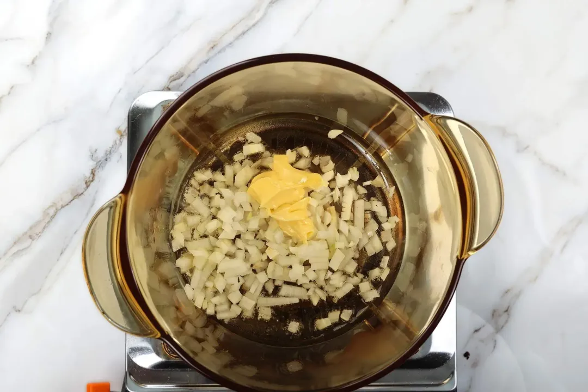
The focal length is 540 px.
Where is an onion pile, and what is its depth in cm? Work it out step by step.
Location: (271, 257)
Opposite edges: (171, 243), (393, 239)
Apparent size = √((393 − 171)² + (243 − 239)²) = 222 px
Actual size ≈ 15.2 cm
Distance from the camera = focal length × actual size / apparent size = 540 × 15.2 / 222 = 37.0 cm
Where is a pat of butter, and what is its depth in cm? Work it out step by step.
Location: (287, 196)
Opposite edges: (273, 156), (307, 239)
Apparent size = √((307 − 273)² + (239 − 156)²) = 90 px
Actual size ≈ 6.0 cm
Distance from the camera = focal length × actual size / apparent size = 540 × 6.0 / 90 = 36.0 cm
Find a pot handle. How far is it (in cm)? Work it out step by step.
Location: (474, 181)
Opposite edges: (460, 120), (487, 241)
Apparent size = √((487 − 460)² + (241 − 120)²) = 124 px
Actual size ≈ 7.4 cm
Distance from the camera = focal length × actual size / apparent size = 540 × 7.4 / 124 = 32.2 cm
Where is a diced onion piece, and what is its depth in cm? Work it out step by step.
Location: (276, 301)
Opposite edges: (257, 302), (305, 293)
Apparent size = √((305 − 257)² + (302 − 293)²) = 49 px
Actual size ≈ 3.3 cm
Distance from the camera = focal length × actual size / apparent size = 540 × 3.3 / 49 = 36.4 cm
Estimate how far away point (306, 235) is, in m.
0.361
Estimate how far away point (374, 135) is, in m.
0.386
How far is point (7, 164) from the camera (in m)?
0.403
